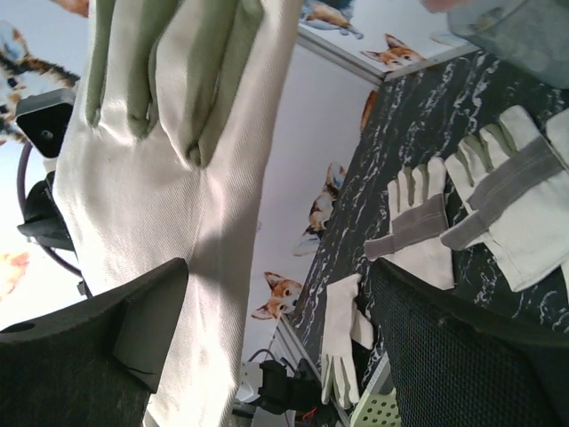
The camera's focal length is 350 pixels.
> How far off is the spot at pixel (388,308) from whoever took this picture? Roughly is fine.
12 cm
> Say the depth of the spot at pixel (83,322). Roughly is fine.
8 cm
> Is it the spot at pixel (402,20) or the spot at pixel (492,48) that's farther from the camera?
the spot at pixel (402,20)
